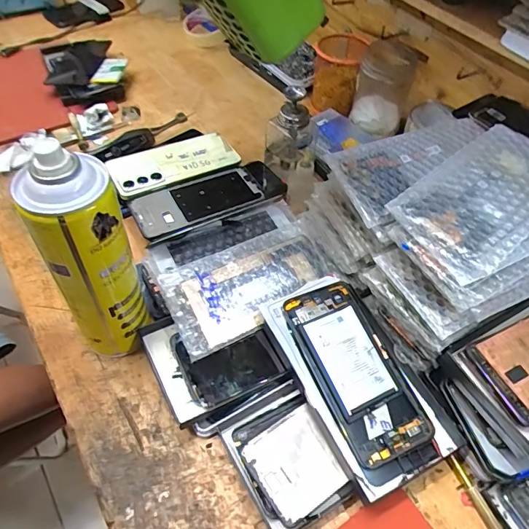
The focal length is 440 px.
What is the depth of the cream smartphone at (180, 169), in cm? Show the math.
Opposite edges: (114, 184), (231, 146)
Physical span parallel to the image plane ~ 16.4 cm
Apparent span = sqrt((231 - 114)**2 + (184 - 146)**2) = 123 px
Distance = focal length * physical span / apparent span = 440 * 16.4 / 123 = 58.7 cm
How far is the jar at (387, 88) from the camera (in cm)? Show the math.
Opposite edges: (396, 39), (368, 134)
Physical span parallel to the image plane ~ 14.4 cm
Apparent span = sqrt((396 - 368)**2 + (134 - 39)**2) = 99 px
Distance = focal length * physical span / apparent span = 440 * 14.4 / 99 = 64.0 cm
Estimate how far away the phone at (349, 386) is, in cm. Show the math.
Opposite edges: (310, 290), (402, 455)
Physical span parallel to the image plane ~ 17.4 cm
Apparent span = sqrt((402 - 310)**2 + (455 - 290)**2) = 189 px
Distance = focal length * physical span / apparent span = 440 * 17.4 / 189 = 40.5 cm
